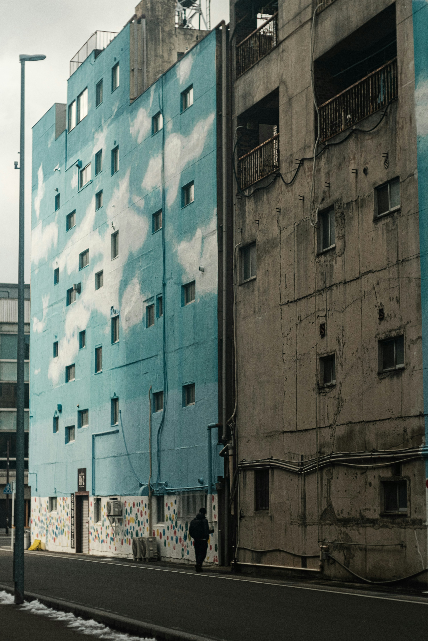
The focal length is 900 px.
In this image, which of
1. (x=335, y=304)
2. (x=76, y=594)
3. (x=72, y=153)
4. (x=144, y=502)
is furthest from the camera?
(x=72, y=153)

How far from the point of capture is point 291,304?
23609 millimetres

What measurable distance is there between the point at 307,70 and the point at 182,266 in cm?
886

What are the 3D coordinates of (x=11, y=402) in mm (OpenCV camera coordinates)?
(-16576, 6692, 73875)

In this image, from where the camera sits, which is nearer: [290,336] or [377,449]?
[377,449]

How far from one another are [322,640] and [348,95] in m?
15.0

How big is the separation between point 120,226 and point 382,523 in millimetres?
20242

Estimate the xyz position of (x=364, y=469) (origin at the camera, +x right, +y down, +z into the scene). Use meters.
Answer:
(3.33, 3.31, 19.94)

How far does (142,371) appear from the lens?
109ft

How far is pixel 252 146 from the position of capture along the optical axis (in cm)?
2756

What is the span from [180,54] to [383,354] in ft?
67.9

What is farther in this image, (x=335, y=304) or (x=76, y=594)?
(x=335, y=304)

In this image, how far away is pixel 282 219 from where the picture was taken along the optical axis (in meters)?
24.4

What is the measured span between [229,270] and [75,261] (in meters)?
16.0

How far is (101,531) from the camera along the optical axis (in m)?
36.3

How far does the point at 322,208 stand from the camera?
22578 millimetres

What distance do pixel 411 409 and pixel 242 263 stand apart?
30.7 ft

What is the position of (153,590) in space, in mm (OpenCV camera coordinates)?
(-1200, 5360, 17891)

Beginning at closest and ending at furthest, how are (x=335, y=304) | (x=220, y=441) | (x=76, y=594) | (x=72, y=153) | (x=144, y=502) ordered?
(x=76, y=594), (x=335, y=304), (x=220, y=441), (x=144, y=502), (x=72, y=153)

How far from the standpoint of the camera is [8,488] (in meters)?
36.0

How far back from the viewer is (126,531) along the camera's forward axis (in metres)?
33.6

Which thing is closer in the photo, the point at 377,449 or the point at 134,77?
the point at 377,449

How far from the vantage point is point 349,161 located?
21641mm
